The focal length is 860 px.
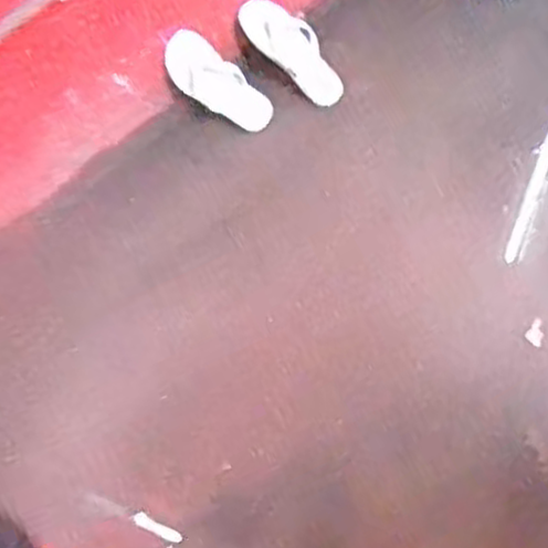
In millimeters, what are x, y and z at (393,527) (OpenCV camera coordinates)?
(202, 427, 1429)

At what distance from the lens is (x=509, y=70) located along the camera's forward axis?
6.581ft

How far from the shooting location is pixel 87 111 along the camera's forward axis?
1.772m

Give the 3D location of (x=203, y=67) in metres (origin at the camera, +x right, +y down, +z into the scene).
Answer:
(-0.125, -0.372, 1.582)

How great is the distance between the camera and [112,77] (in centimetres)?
167.3

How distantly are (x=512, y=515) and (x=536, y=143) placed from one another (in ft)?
3.424

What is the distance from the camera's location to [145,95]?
1.692 meters

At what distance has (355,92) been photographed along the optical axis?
2010mm

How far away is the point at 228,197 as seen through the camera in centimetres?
199.2

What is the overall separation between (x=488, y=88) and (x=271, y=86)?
53.8 centimetres

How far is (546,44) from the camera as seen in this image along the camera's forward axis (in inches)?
77.80

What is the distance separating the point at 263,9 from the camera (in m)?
1.729

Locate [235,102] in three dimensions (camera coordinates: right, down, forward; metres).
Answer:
(-0.071, -0.328, 1.667)

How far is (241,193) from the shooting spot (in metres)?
1.992
